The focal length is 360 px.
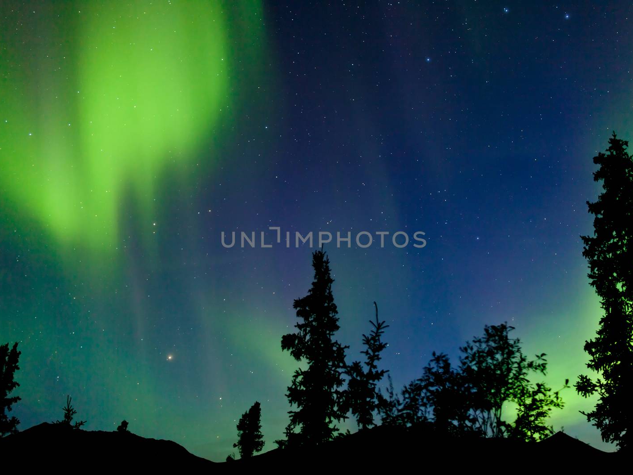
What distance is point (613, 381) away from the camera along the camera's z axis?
1547 centimetres

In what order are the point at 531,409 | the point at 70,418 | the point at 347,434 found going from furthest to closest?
1. the point at 70,418
2. the point at 531,409
3. the point at 347,434

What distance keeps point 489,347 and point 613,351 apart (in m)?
11.6

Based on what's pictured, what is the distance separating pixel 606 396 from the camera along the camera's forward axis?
1545 centimetres

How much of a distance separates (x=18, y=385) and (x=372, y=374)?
37.0m

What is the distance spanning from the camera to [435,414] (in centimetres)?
2568

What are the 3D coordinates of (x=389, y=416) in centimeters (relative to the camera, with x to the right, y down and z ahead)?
(554, 1361, 2693)

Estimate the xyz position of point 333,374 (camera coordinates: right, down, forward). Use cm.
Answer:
(111, 876, 2281)

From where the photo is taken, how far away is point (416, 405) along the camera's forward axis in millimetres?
26586

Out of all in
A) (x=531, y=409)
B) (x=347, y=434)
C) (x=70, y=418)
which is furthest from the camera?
(x=70, y=418)

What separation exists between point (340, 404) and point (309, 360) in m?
3.24

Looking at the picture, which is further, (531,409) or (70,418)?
(70,418)

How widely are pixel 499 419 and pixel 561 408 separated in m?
4.14

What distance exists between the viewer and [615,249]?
53.1 feet

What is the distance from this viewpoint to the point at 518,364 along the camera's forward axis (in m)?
25.6

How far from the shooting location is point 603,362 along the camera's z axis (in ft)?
51.9

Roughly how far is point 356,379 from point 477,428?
10464 mm

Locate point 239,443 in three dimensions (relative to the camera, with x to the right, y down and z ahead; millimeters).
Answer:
(-10069, 27256, 47378)

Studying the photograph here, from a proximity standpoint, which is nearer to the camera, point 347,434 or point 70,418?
point 347,434

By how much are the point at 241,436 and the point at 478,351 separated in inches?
1384

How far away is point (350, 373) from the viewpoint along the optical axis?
2347 centimetres

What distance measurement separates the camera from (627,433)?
14820 mm
